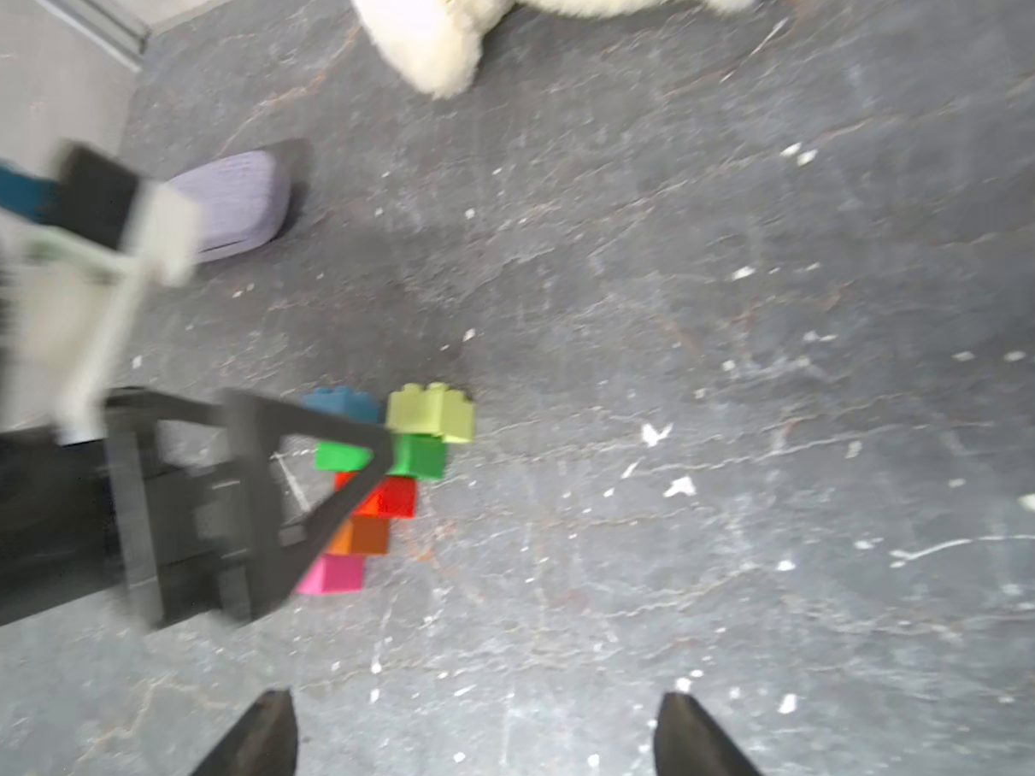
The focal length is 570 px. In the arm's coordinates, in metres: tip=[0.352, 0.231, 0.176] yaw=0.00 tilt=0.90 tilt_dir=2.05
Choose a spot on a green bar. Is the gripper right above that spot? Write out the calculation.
Green bar: pixel (422, 460)
Spot straight below the gripper: (691, 641)
Offset right in the picture ≈ -0.117 m
Offset up in the picture ≈ 0.076 m
Picture right, in the arm's axes = (cos(yaw), sin(yaw)) = (cos(0.00), sin(0.00)) = (1.000, 0.000)
Picture up, in the arm's axes = (-sin(yaw), cos(yaw)) = (0.000, 1.000)
Move = offset right × picture right + offset up × picture up = -0.117 × (1.000, 0.000) + 0.076 × (0.000, 1.000) = (-0.117, 0.076) m
New position = tip + move = (0.352, 0.231) + (-0.117, 0.076) = (0.235, 0.307) m
Length of the move = √((-0.117)² + 0.076²) = 0.140 m
Lined up (within 0.02 m)? 0.140 ≥ 0.02, so no
